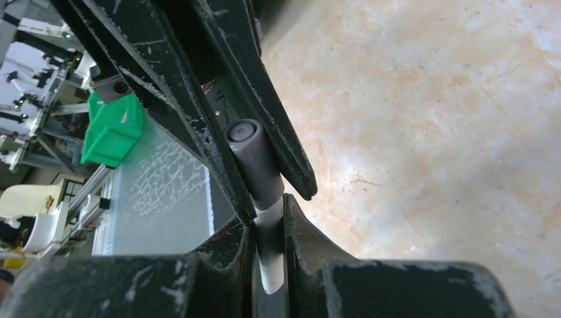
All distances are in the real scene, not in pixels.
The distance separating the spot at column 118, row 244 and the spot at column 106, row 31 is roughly 61.7 centimetres.
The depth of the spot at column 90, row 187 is 80.4 centimetres.
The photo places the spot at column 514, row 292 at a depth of 18.0 centimetres.
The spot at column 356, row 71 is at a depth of 32.1 centimetres.
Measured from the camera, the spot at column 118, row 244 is 60.3 centimetres away.
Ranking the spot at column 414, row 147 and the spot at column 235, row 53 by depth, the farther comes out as the spot at column 414, row 147.
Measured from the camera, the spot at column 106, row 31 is 10.2 centimetres away.
